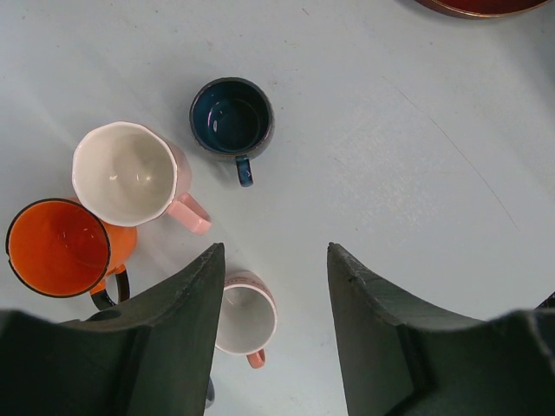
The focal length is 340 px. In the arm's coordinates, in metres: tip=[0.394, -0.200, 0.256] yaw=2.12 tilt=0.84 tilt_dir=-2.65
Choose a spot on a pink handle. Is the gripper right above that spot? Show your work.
Pink handle: at (256, 359)
Going straight down, the gripper lands at: (264, 217)
Gap right in the image ≈ -0.011 m
Gap up in the image ≈ -0.135 m
Image right, in the arm's axes = (cos(yaw), sin(yaw)) = (cos(2.12), sin(2.12)) = (-0.522, 0.853)
Image up, in the arm's axes = (-sin(yaw), cos(yaw)) = (-0.853, -0.522)
Move = gap right * image right + gap up * image up = -0.011 * (-0.522, 0.853) + (-0.135) * (-0.853, -0.522) = (0.121, 0.061) m
New position = tip + move = (0.394, -0.200) + (0.121, 0.061) = (0.515, -0.139) m
Length of the move = sqrt(0.121^2 + 0.061^2) = 0.136 m
Lined up (within 0.02 m)? 0.136 >= 0.02, so no
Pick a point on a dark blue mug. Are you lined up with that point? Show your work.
Dark blue mug: at (231, 116)
Going straight down, the gripper lands at: (264, 217)
Gap right in the image ≈ -0.036 m
Gap up in the image ≈ 0.112 m
Image right, in the arm's axes = (cos(yaw), sin(yaw)) = (cos(2.12), sin(2.12)) = (-0.522, 0.853)
Image up, in the arm's axes = (-sin(yaw), cos(yaw)) = (-0.853, -0.522)
Move = gap right * image right + gap up * image up = -0.036 * (-0.522, 0.853) + 0.112 * (-0.853, -0.522) = (-0.077, -0.089) m
New position = tip + move = (0.394, -0.200) + (-0.077, -0.089) = (0.317, -0.289) m
Length of the move = sqrt((-0.077)^2 + (-0.089)^2) = 0.118 m
Lined up (within 0.02 m)? 0.118 >= 0.02, so no
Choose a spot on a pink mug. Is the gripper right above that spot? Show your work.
Pink mug: at (131, 173)
Going straight down, the gripper lands at: (264, 217)
Gap right in the image ≈ -0.146 m
Gap up in the image ≈ 0.049 m
Image right, in the arm's axes = (cos(yaw), sin(yaw)) = (cos(2.12), sin(2.12)) = (-0.522, 0.853)
Image up, in the arm's axes = (-sin(yaw), cos(yaw)) = (-0.853, -0.522)
Move = gap right * image right + gap up * image up = -0.146 * (-0.522, 0.853) + 0.049 * (-0.853, -0.522) = (0.034, -0.150) m
New position = tip + move = (0.394, -0.200) + (0.034, -0.150) = (0.428, -0.350) m
Length of the move = sqrt(0.034^2 + (-0.150)^2) = 0.154 m
Lined up (within 0.02 m)? 0.154 >= 0.02, so no
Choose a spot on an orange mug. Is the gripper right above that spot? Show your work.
Orange mug: at (60, 247)
Going straight down, the gripper lands at: (264, 217)
Gap right in the image ≈ -0.218 m
Gap up in the image ≈ -0.028 m
Image right, in the arm's axes = (cos(yaw), sin(yaw)) = (cos(2.12), sin(2.12)) = (-0.522, 0.853)
Image up, in the arm's axes = (-sin(yaw), cos(yaw)) = (-0.853, -0.522)
Move = gap right * image right + gap up * image up = -0.218 * (-0.522, 0.853) + (-0.028) * (-0.853, -0.522) = (0.138, -0.171) m
New position = tip + move = (0.394, -0.200) + (0.138, -0.171) = (0.532, -0.371) m
Length of the move = sqrt(0.138^2 + (-0.171)^2) = 0.220 m
Lined up (within 0.02 m)? 0.220 >= 0.02, so no
